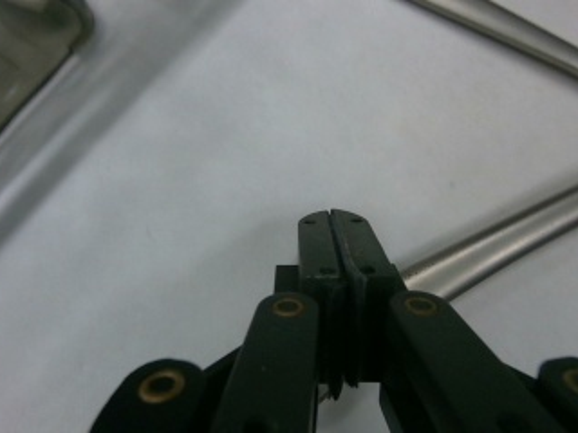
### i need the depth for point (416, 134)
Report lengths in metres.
0.117 metres.

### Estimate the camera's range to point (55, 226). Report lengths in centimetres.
11.2 centimetres.

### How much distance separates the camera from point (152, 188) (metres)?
0.114 metres.

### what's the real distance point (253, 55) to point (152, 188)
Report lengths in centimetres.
5.1 centimetres.

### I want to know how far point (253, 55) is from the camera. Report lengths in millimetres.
121 millimetres.

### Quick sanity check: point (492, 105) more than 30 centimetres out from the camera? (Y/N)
N.

